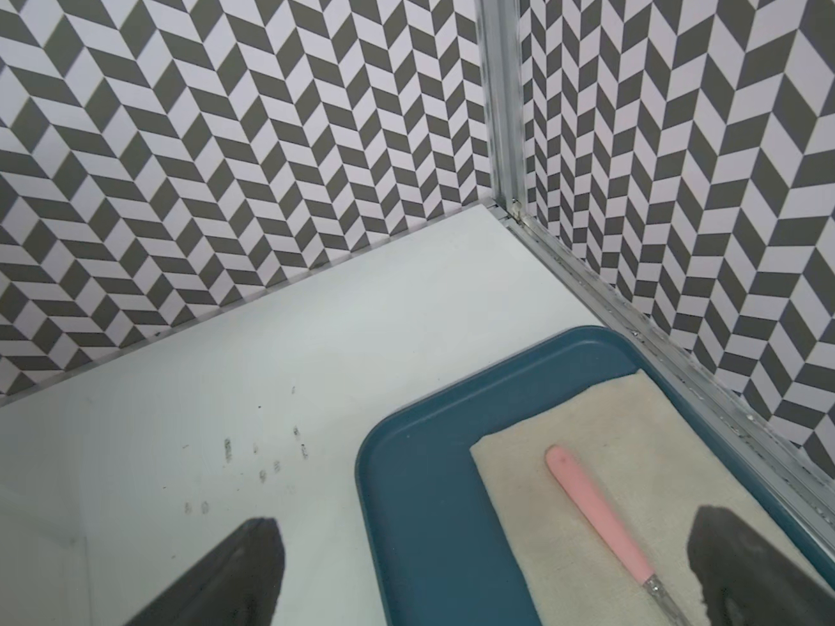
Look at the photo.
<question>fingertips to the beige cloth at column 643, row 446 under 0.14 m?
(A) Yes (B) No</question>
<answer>B</answer>
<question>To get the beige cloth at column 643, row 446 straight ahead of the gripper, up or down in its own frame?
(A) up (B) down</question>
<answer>B</answer>
